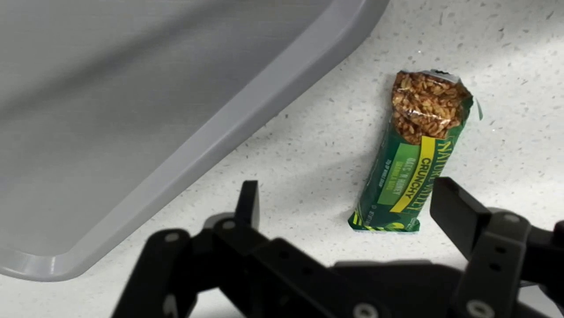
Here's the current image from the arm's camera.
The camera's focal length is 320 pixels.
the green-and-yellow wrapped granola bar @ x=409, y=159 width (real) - 4 centimeters
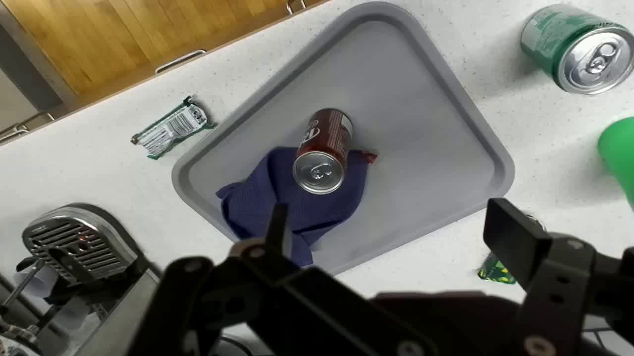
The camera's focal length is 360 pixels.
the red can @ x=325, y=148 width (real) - 5 centimeters
